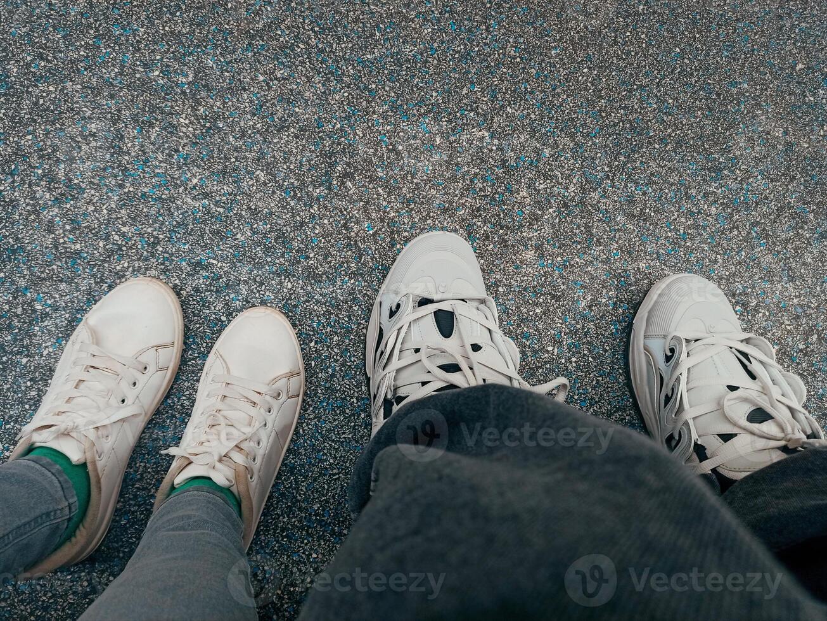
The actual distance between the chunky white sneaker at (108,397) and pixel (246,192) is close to 19.6 cm.
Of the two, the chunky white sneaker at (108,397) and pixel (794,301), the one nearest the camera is the chunky white sneaker at (108,397).
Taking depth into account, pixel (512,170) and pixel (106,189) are 34.1 cm apart.
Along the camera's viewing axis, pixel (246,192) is 43.9 cm out.
